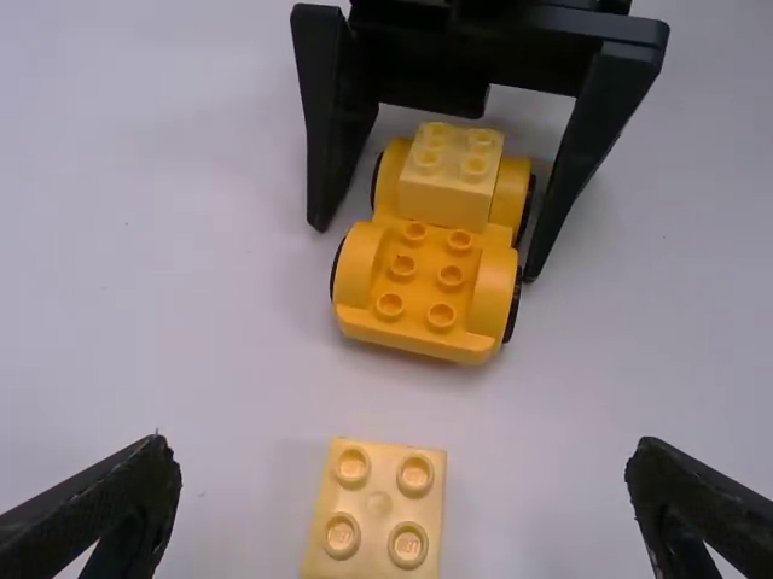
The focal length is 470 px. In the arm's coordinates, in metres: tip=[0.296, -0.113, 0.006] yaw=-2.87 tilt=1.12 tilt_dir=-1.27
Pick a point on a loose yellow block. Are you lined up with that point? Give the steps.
Loose yellow block: pixel (377, 513)
Spot straight below the gripper: (406, 500)
Error right in the picture ≈ -0.007 m
Error up in the picture ≈ -0.002 m
Picture right, in the arm's axes = (cos(yaw), sin(yaw)) = (cos(-2.87), sin(-2.87)) = (-0.963, -0.268)
Picture up, in the arm's axes = (-sin(yaw), cos(yaw)) = (0.268, -0.963)
Move = error right × picture right + error up × picture up = -0.007 × (-0.963, -0.268) + (-0.002) × (0.268, -0.963) = (0.006, 0.004) m
New position = tip + move = (0.296, -0.113) + (0.006, 0.004) = (0.302, -0.109) m
Length of the move = √(0.006² + 0.004²) = 0.007 m
Lined up (within 0.02 m)? 0.007 < 0.02, so yes
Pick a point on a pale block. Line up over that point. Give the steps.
Pale block: pixel (449, 181)
Spot straight below the gripper: (406, 500)
Error right in the picture ≈ 0.018 m
Error up in the picture ≈ 0.097 m
Picture right, in the arm's axes = (cos(yaw), sin(yaw)) = (cos(-2.87), sin(-2.87)) = (-0.963, -0.268)
Picture up, in the arm's axes = (-sin(yaw), cos(yaw)) = (0.268, -0.963)
Move = error right × picture right + error up × picture up = 0.018 × (-0.963, -0.268) + 0.097 × (0.268, -0.963) = (0.009, -0.098) m
New position = tip + move = (0.296, -0.113) + (0.009, -0.098) = (0.305, -0.211) m
Length of the move = √(0.009² + (-0.098)²) = 0.098 m
Already lined up (within 0.02 m)? 0.098 ≥ 0.02, so no
